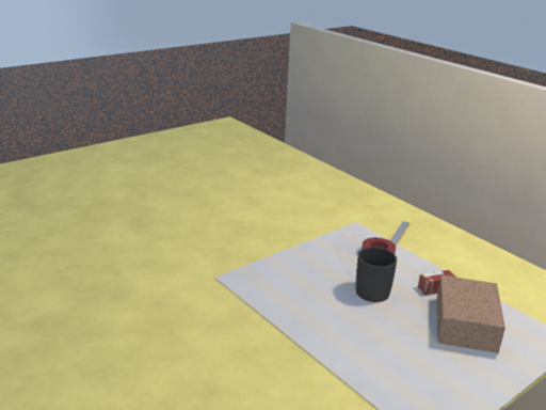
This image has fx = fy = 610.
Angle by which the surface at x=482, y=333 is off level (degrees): 90
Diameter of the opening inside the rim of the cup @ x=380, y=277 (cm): 5.4
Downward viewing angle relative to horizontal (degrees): 27
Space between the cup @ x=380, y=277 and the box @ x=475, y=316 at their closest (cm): 6.8
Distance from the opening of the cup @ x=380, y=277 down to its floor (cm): 6.2
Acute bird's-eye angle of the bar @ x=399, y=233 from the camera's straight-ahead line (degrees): 26
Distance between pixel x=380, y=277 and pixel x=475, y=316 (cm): 14.6
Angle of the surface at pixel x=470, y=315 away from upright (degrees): 89
